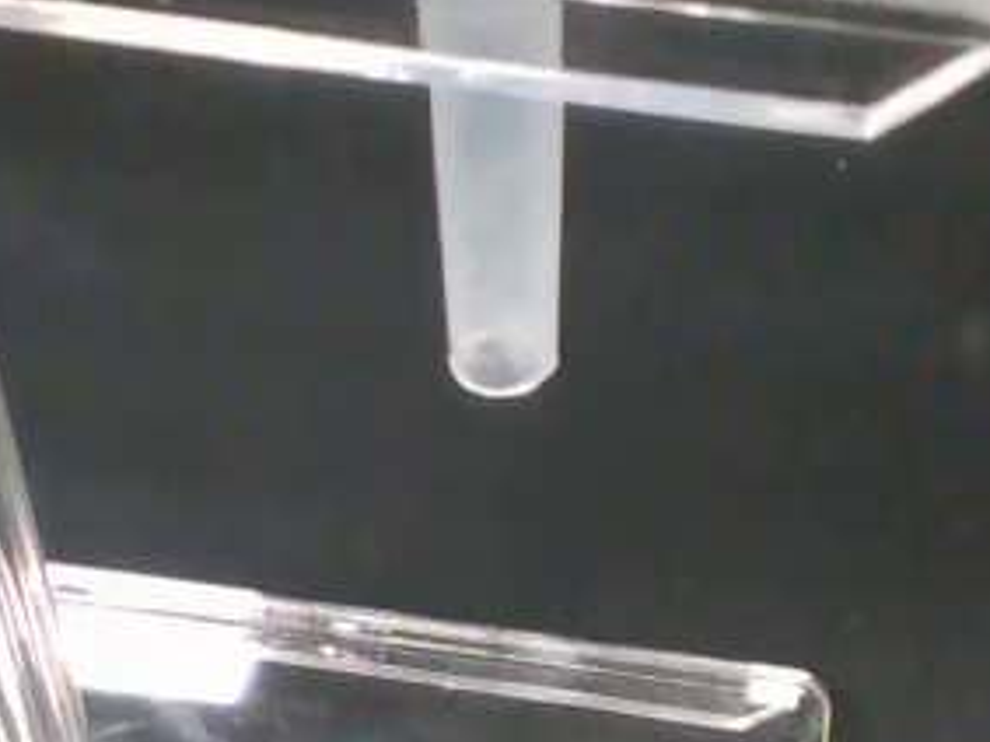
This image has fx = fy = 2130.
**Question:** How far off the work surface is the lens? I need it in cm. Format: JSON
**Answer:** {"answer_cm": 25}

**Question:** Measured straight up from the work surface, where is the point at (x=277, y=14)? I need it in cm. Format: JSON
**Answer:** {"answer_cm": 17}

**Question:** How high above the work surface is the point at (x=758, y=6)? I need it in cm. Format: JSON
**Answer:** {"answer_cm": 18}

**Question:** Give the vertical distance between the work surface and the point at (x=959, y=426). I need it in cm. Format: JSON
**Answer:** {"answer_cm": 0}

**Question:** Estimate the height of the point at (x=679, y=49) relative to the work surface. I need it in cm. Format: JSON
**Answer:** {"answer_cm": 17}

